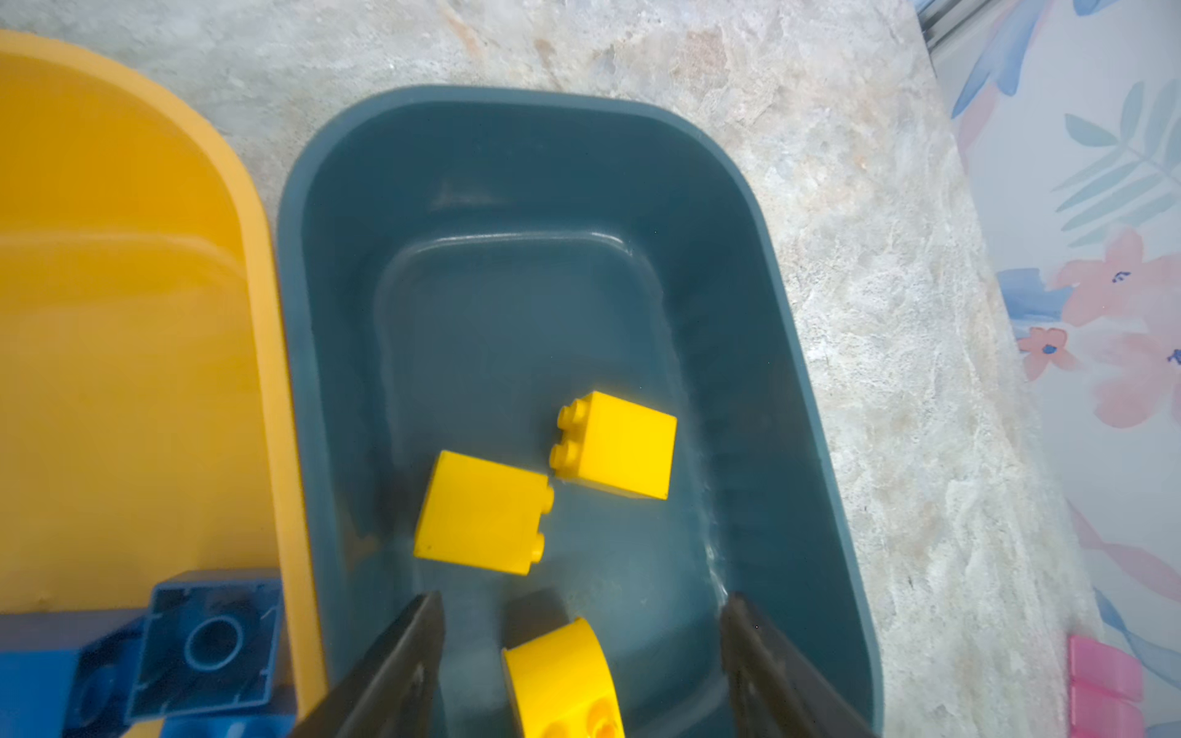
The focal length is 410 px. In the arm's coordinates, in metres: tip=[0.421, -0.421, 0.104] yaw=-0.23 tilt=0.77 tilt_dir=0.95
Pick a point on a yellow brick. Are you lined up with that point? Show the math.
Yellow brick: pixel (486, 503)
Where the gripper would land, going straight down: (525, 573)
Error right in the picture ≈ -0.014 m
Error up in the picture ≈ 0.022 m
Picture right, in the arm's axes = (cos(yaw), sin(yaw)) = (cos(-0.23), sin(-0.23)) = (0.974, -0.228)
Picture up, in the arm's axes = (-sin(yaw), cos(yaw)) = (0.228, 0.974)
Move = error right × picture right + error up × picture up = -0.014 × (0.974, -0.228) + 0.022 × (0.228, 0.974) = (-0.009, 0.025) m
New position = tip + move = (0.421, -0.421) + (-0.009, 0.025) = (0.412, -0.396) m
Length of the move = √((-0.009)² + 0.025²) = 0.027 m
Lined up (within 0.02 m)? 0.027 ≥ 0.02, so no
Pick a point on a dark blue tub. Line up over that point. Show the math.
Dark blue tub: pixel (523, 247)
Where the gripper would land, going straight down: (525, 573)
Error right in the picture ≈ 0.001 m
Error up in the picture ≈ 0.128 m
Picture right, in the arm's axes = (cos(yaw), sin(yaw)) = (cos(-0.23), sin(-0.23)) = (0.974, -0.228)
Picture up, in the arm's axes = (-sin(yaw), cos(yaw)) = (0.228, 0.974)
Move = error right × picture right + error up × picture up = 0.001 × (0.974, -0.228) + 0.128 × (0.228, 0.974) = (0.030, 0.124) m
New position = tip + move = (0.421, -0.421) + (0.030, 0.124) = (0.451, -0.297) m
Length of the move = √(0.030² + 0.124²) = 0.128 m
Lined up already (within 0.02 m)? 0.128 ≥ 0.02, so no
